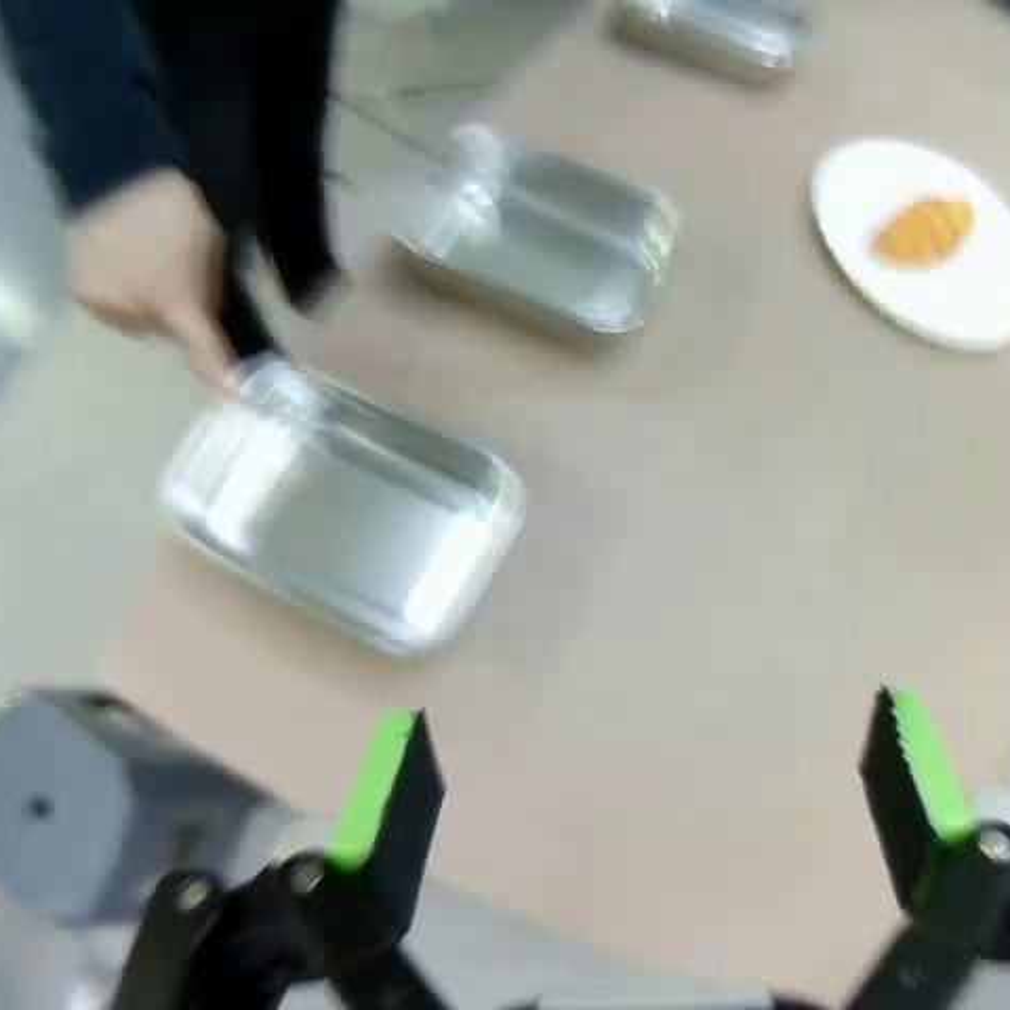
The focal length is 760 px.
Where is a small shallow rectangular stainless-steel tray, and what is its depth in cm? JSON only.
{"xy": [375, 520], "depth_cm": 46.3}
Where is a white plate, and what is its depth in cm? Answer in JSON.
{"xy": [968, 304], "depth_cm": 57.5}
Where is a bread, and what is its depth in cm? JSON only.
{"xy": [926, 230], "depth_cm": 56.1}
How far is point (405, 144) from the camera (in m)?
1.71
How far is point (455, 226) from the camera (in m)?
0.54
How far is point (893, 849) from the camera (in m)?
0.11
